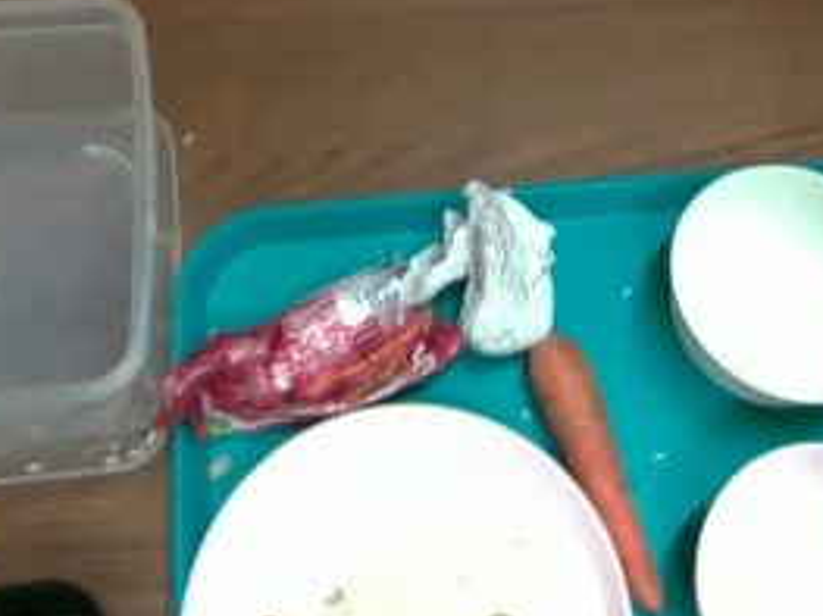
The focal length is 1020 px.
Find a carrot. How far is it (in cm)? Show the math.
Position in the image: (558, 364)
Opposite edges: (548, 336), (637, 603)
Size in the image = √((637 - 548)² + (603 - 336)²) = 281 px
True size ≈ 12.2 cm
Distance = focal length · true size / size in the image = 1020 · 12.2 / 281 = 44.3 cm
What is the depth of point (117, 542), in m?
0.446
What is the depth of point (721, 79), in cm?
58.4
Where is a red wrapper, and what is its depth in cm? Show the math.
Position in the image: (348, 348)
Opposite edges: (163, 427), (428, 309)
Size in the image = √((428 - 163)² + (427 - 309)²) = 290 px
True size ≈ 13.0 cm
Distance = focal length · true size / size in the image = 1020 · 13.0 / 290 = 45.7 cm
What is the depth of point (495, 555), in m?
0.445
